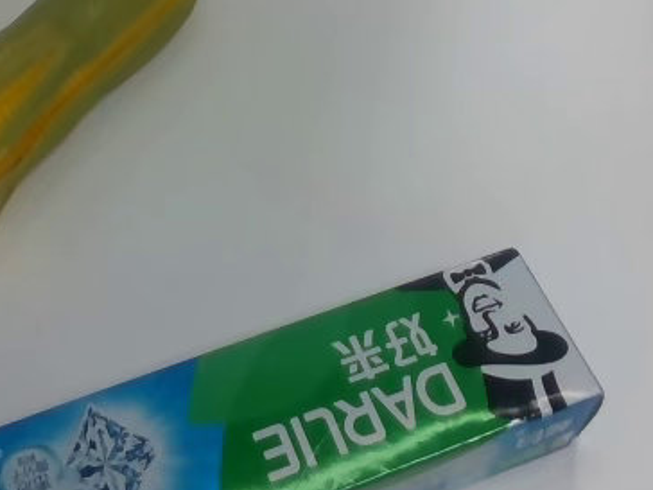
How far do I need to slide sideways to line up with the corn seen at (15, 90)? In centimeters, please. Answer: left: 7.4 cm
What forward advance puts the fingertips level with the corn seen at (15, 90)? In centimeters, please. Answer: approx. 29.5 cm
